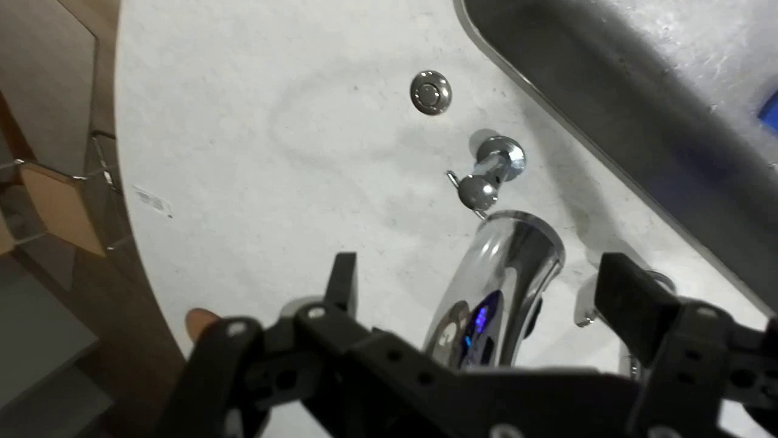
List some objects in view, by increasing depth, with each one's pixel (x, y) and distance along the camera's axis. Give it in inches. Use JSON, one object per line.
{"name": "chrome faucet", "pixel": [500, 159], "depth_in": 17.3}
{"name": "round metal button", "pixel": [430, 92], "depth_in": 18.3}
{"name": "stainless steel sink", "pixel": [672, 93], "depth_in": 22.3}
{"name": "wooden chair", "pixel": [57, 198], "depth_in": 84.8}

